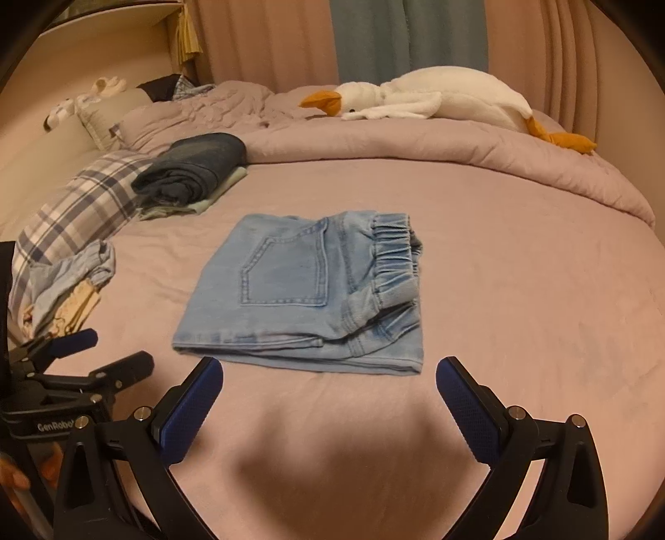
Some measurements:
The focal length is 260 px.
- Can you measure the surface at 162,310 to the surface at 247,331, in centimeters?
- around 14.3 centimeters
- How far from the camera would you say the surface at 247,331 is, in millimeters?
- around 199 millimeters
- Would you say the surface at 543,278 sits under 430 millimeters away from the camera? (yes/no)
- yes
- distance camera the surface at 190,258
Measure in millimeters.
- around 324 millimeters
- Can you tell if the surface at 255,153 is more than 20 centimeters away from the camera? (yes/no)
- yes
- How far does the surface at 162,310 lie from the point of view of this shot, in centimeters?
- around 25.4 centimeters
